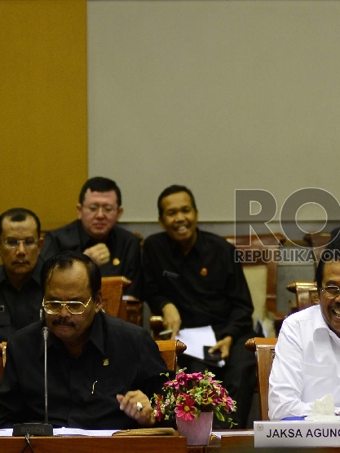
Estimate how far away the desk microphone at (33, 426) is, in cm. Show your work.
Opposite edges: (43, 327), (48, 436)
True size across the view ≈ 27.7 cm
Apparent size = √((48 − 43)² + (436 − 327)²) = 109 px
Focal length ≈ 1740 px
Distance = focal length × true size / apparent size = 1740 × 27.7 / 109 = 442.2 cm
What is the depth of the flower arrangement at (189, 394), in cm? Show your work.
Opposite edges: (153, 397), (236, 402)
True size across the view ≈ 21.9 cm
Apparent size = √((236 − 153)² + (402 − 397)²) = 83 px
Distance = focal length × true size / apparent size = 1740 × 21.9 / 83 = 459.1 cm
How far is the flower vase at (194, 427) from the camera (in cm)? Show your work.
Opposite edges: (176, 427), (212, 427)
True size across the view ≈ 9.1 cm
Apparent size = 212 − 176 = 36 px
Distance = focal length × true size / apparent size = 1740 × 9.1 / 36 = 439.8 cm
